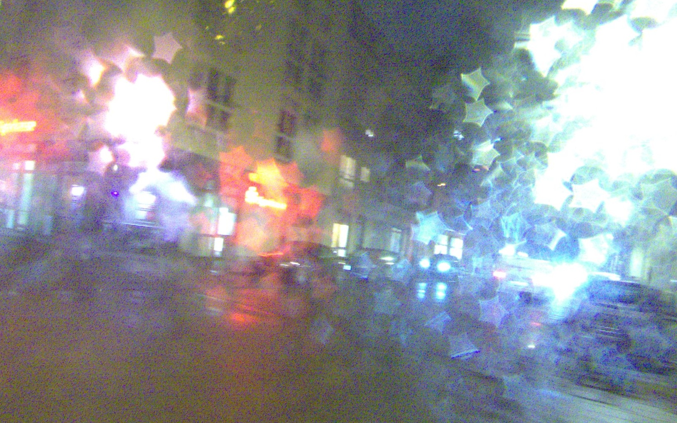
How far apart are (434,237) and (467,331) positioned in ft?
94.9

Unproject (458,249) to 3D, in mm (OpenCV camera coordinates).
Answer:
(13076, 4034, 45664)

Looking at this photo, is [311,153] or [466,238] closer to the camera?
[311,153]

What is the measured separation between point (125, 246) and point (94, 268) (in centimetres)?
401

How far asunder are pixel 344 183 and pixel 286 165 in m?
8.51

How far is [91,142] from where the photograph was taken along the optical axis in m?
11.7

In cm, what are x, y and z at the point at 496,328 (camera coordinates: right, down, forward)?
(374, 266, 985)

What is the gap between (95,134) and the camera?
11.6m

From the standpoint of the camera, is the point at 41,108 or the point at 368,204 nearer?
the point at 41,108

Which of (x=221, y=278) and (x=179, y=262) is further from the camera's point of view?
(x=179, y=262)

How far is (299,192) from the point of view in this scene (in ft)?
61.9

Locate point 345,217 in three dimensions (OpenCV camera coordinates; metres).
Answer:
(0.42, 0.35, 23.86)

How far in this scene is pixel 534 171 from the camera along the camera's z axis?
40.7 metres

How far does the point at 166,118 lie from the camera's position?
10904 mm

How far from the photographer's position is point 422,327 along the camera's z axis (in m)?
8.60

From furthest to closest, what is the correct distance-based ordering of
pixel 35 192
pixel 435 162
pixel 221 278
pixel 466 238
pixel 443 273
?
1. pixel 466 238
2. pixel 443 273
3. pixel 435 162
4. pixel 35 192
5. pixel 221 278

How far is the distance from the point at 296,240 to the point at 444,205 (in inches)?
846

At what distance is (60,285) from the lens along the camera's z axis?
7.92m

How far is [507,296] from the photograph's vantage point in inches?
699

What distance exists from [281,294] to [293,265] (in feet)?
7.92

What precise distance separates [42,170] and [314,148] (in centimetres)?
969

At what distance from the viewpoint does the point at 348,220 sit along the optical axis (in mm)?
24119

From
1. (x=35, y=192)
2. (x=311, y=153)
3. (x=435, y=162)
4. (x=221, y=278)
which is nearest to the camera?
(x=221, y=278)
